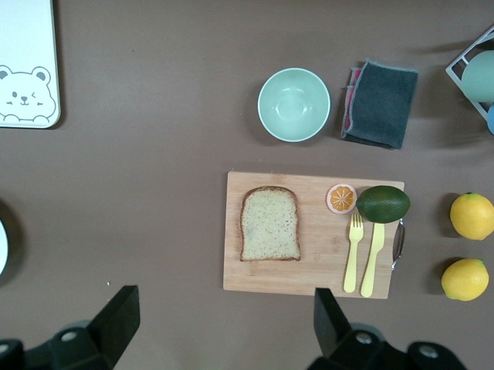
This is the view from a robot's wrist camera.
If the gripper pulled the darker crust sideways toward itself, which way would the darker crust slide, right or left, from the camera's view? left
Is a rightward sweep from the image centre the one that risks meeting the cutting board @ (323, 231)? yes
